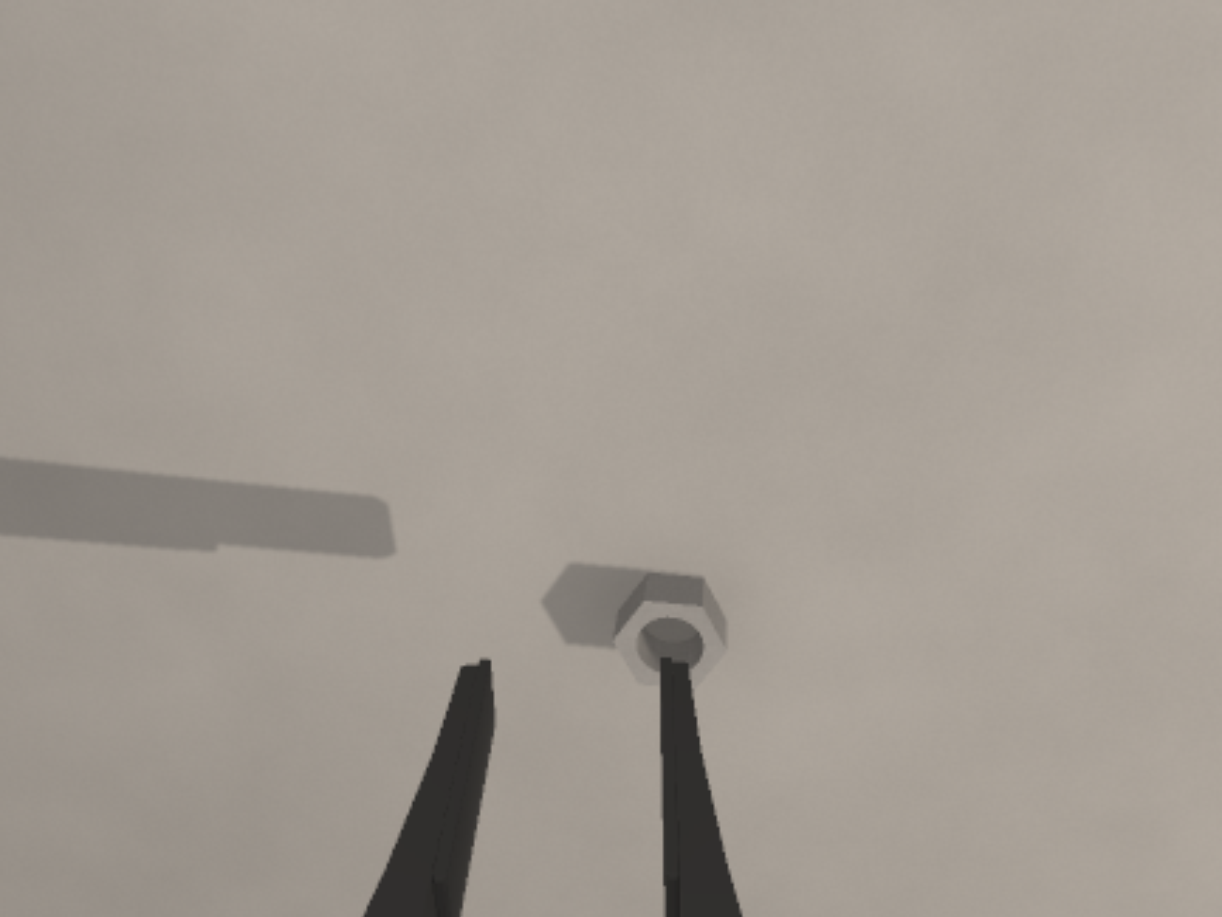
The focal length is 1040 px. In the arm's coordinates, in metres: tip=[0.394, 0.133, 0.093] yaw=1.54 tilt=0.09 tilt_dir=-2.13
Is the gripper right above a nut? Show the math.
Nut: at (670, 602)
Going straight down, the gripper lands at: (604, 559)
Error right in the picture ~ 0.012 m
Error up in the picture ~ -0.003 m
Picture right, in the arm's axes = (cos(yaw), sin(yaw)) = (cos(1.54), sin(1.54)) = (0.031, 1.000)
Picture up, in the arm's axes = (-sin(yaw), cos(yaw)) = (-1.000, 0.031)
Move = error right * picture right + error up * picture up = 0.012 * (0.031, 1.000) + (-0.003) * (-1.000, 0.031) = (0.003, 0.012) m
Goal = tip + move = (0.394, 0.133) + (0.003, 0.012) = (0.397, 0.145) m
Distance to move = sqrt(0.003**2 + 0.012**2) = 0.012 m
Lined up (within 0.02 m)? 0.012 < 0.02, so yes
